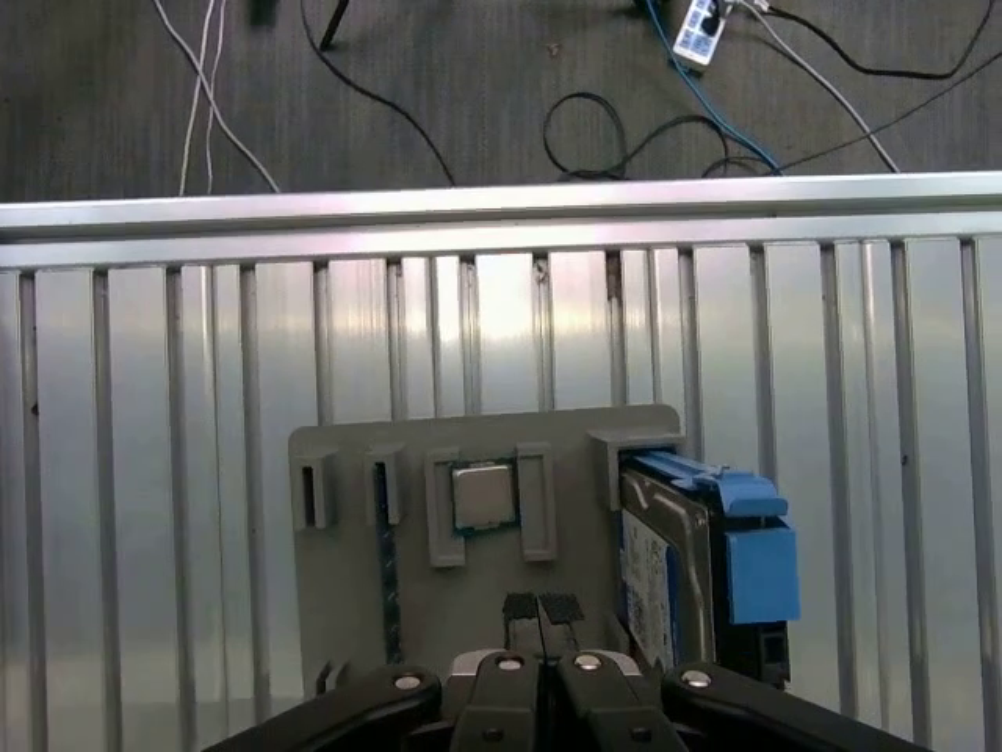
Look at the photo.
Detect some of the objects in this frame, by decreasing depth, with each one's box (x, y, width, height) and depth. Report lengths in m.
black cable: [543, 91, 193, 89], 1.196 m
white power strip: [673, 0, 58, 72], 1.182 m
silver CPU chip: [452, 462, 65, 71], 0.318 m

